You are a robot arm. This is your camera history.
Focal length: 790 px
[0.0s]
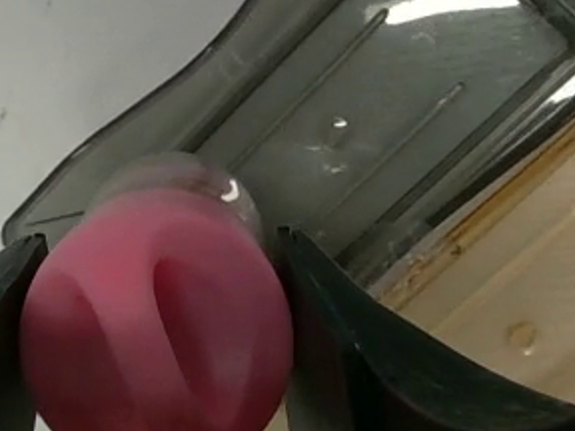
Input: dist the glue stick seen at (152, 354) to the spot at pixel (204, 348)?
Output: about 0.3 inches
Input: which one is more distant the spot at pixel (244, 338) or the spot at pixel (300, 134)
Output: the spot at pixel (300, 134)
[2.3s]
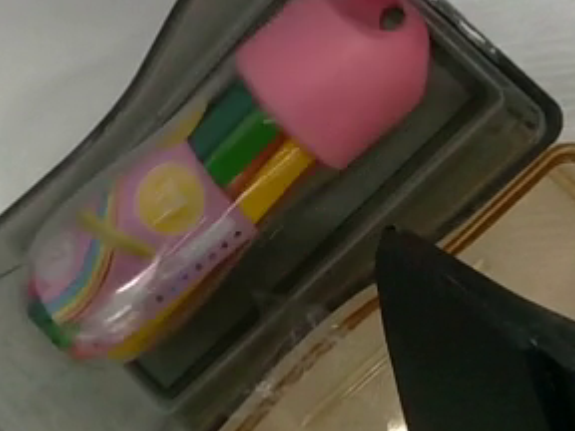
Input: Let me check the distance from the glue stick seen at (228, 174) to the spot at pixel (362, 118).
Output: about 1.4 inches
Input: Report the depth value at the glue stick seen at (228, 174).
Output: about 7.7 inches
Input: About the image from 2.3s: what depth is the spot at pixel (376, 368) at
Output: about 9.7 inches
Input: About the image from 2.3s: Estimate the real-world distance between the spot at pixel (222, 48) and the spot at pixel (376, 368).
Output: about 4.3 inches
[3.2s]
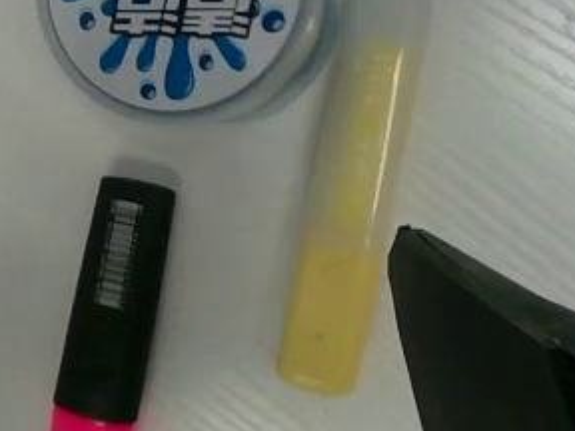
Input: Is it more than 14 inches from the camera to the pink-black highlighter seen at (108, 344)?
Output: no
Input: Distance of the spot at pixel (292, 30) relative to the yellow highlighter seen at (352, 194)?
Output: about 2.6 inches
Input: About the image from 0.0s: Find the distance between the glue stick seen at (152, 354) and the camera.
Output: about 4.4 inches
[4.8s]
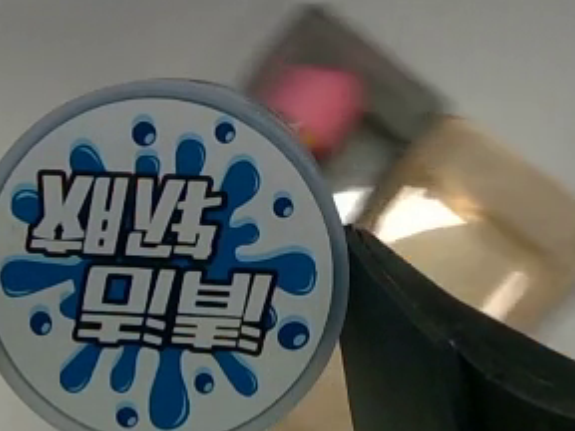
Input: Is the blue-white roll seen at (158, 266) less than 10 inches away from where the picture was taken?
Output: yes
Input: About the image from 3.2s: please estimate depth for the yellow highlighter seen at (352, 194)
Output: about 8.7 inches
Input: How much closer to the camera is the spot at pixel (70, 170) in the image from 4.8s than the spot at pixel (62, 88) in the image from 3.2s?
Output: 4.6 inches
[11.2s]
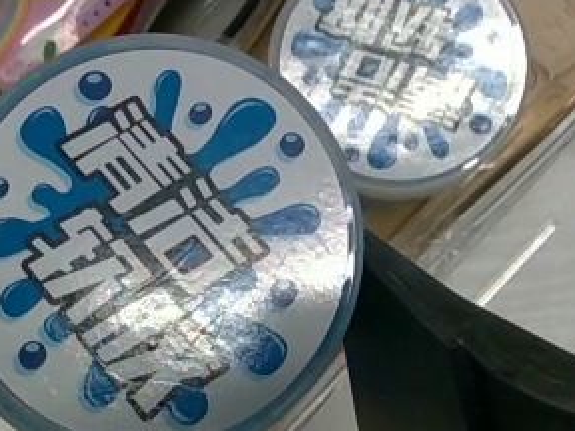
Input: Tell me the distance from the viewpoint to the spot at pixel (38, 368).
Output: about 4.1 inches
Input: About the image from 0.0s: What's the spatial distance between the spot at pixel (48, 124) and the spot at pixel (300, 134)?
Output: about 4.1 inches
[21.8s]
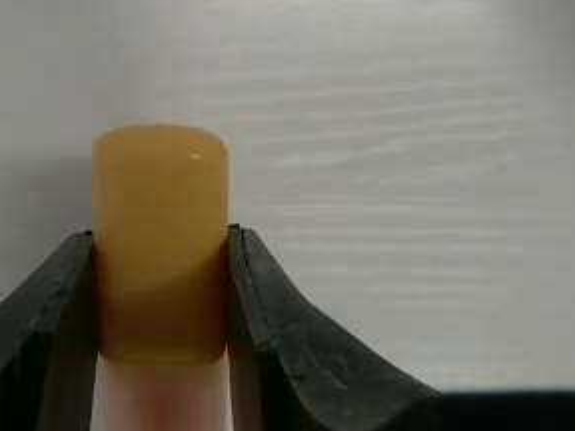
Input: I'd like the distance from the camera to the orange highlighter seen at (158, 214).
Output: about 5.1 inches
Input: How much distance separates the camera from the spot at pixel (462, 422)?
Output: about 1.4 inches
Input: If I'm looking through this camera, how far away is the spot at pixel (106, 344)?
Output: about 5.3 inches
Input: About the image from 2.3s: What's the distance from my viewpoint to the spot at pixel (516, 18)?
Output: about 8.7 inches
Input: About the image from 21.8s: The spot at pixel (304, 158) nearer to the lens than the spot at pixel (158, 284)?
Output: no
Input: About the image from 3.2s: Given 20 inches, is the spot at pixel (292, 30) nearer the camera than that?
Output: yes
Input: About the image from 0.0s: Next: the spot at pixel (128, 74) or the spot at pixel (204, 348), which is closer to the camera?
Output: the spot at pixel (204, 348)
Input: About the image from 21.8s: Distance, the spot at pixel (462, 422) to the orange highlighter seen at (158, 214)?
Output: about 3.9 inches
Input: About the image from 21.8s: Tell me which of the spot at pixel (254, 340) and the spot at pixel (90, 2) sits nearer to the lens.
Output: the spot at pixel (254, 340)
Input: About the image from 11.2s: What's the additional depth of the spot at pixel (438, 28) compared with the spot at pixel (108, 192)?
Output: about 3.4 inches
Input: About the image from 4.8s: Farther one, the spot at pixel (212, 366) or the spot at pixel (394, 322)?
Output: the spot at pixel (212, 366)
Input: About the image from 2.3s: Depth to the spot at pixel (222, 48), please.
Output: about 7.7 inches
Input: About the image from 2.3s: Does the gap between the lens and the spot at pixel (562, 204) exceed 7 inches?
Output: yes
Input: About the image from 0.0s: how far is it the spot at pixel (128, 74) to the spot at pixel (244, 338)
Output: about 6.7 inches
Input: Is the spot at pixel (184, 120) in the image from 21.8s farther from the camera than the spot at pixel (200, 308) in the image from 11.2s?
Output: yes
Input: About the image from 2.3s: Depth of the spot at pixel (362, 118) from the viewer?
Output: about 7.6 inches
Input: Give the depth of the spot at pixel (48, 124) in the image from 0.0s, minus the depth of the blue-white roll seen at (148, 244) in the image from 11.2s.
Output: 6.6 inches
